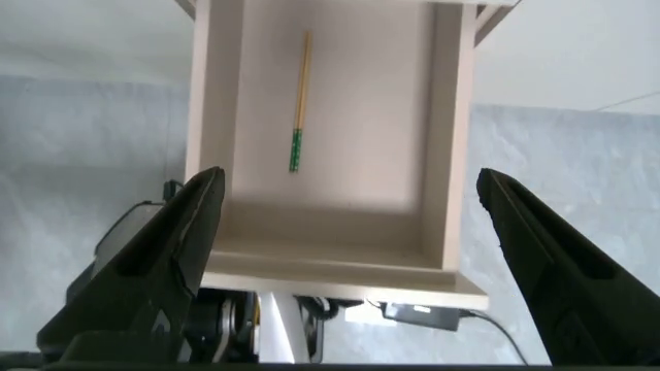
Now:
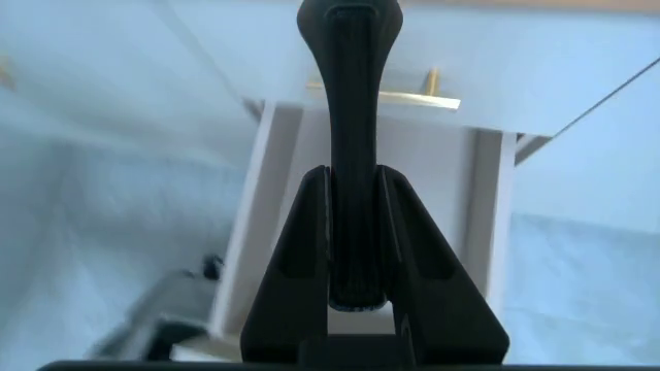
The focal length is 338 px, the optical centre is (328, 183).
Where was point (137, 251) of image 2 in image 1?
[89, 190]
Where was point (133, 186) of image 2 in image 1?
[64, 120]
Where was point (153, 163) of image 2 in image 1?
[81, 91]
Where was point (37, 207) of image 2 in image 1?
out of view
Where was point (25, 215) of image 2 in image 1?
out of view
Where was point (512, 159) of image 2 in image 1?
[471, 37]
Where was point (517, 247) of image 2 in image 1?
[472, 138]
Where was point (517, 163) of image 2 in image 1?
[476, 43]
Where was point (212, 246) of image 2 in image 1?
[172, 174]
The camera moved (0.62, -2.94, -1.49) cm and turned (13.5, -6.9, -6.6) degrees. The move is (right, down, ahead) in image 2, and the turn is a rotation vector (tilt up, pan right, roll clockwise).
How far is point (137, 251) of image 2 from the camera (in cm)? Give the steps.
In image 1: (89, 190)
Lens distortion: small
Without the rotation = (89, 190) rotated by (-13.5, 6.9, 6.6) degrees = (137, 244)
Disparity in y = 244 - 251 = -7 px, too small to triangulate
Depth ~ 100.9 cm
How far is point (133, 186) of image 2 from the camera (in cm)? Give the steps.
In image 1: (64, 120)
Lens distortion: small
Without the rotation = (64, 120) rotated by (-13.5, 6.9, 6.6) degrees = (133, 177)
Disparity in y = 177 - 186 = -9 px, too small to triangulate
Depth ~ 104.6 cm
